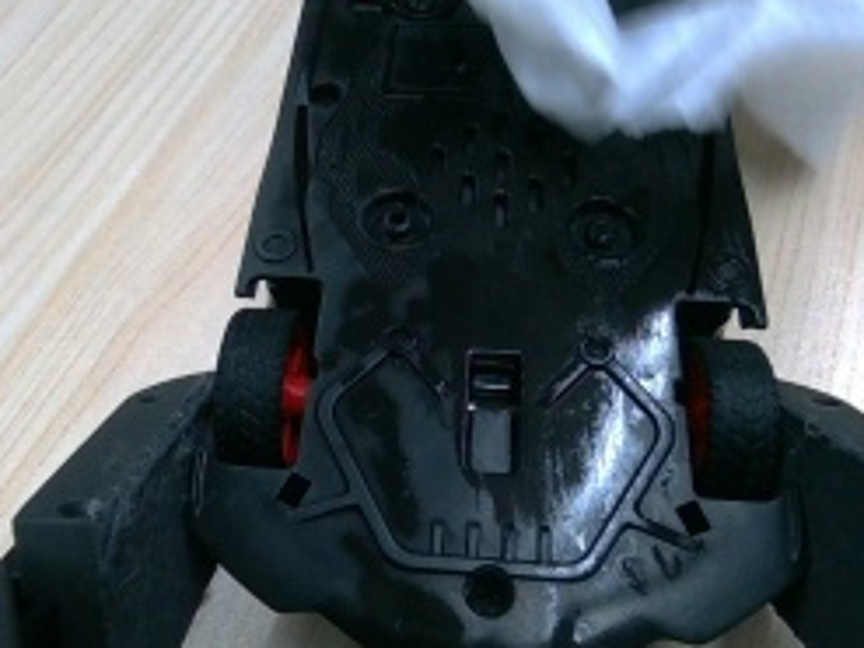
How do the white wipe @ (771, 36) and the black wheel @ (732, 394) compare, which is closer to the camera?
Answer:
The black wheel.
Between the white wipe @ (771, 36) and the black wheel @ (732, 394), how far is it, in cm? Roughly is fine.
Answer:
6 centimeters.
